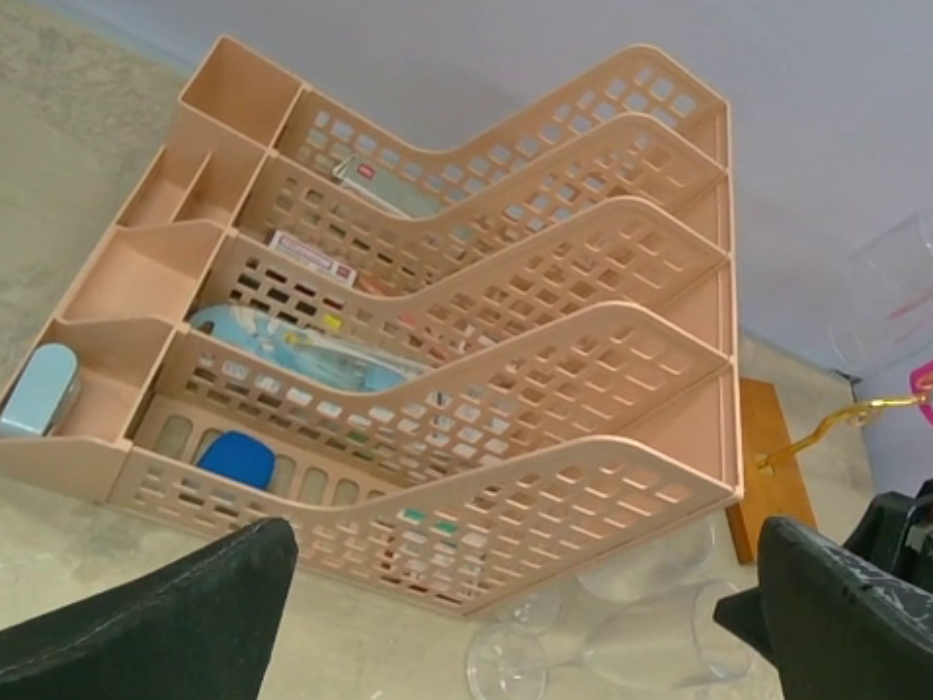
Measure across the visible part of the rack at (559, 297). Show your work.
True size ~ 39.5 cm
Edges: (50, 321), (735, 334)
Size in the image = sqrt((735 - 50)**2 + (334 - 321)**2) = 685 px
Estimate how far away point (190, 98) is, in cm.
51.8
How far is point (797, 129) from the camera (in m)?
0.714
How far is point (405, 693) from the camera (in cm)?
50.9
